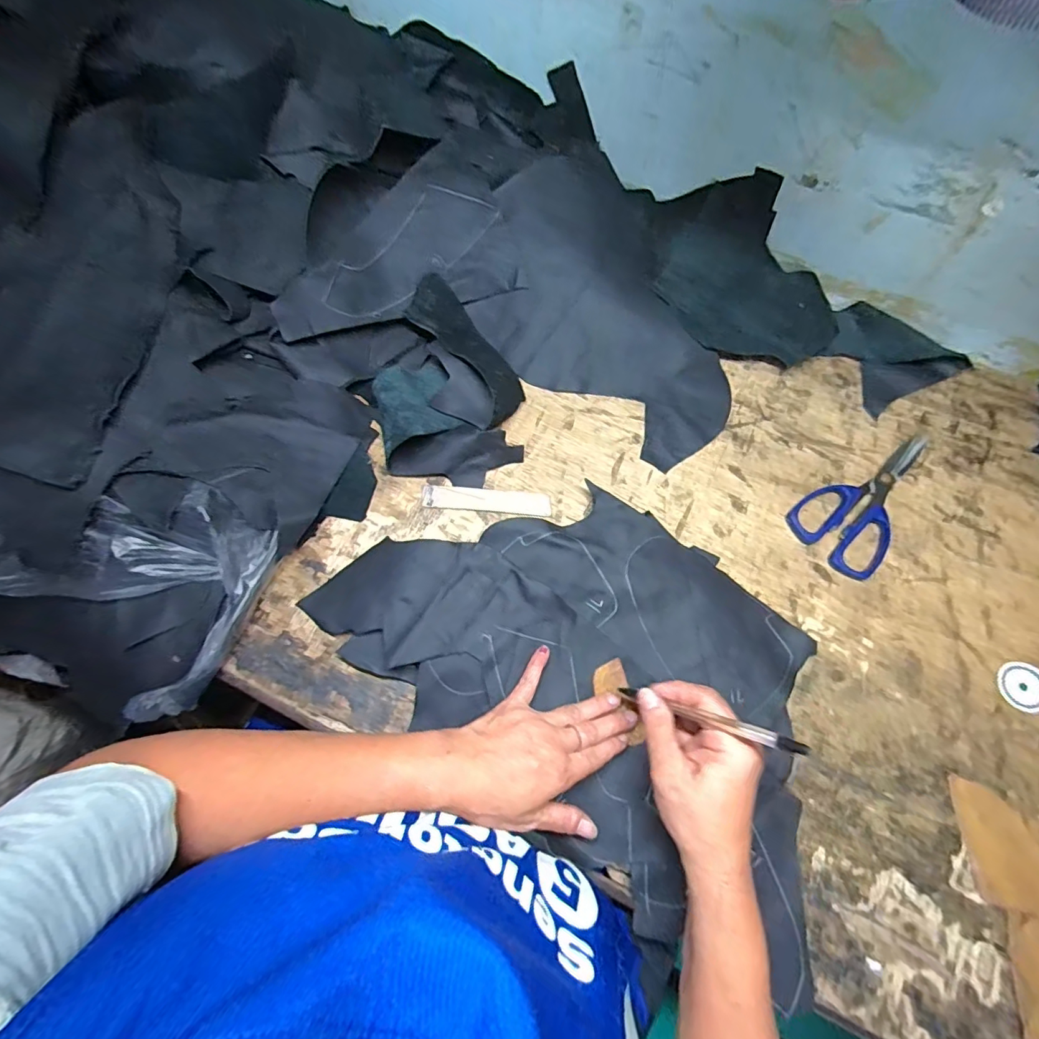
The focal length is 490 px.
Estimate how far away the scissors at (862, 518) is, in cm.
46.9
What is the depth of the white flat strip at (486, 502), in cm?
46.7
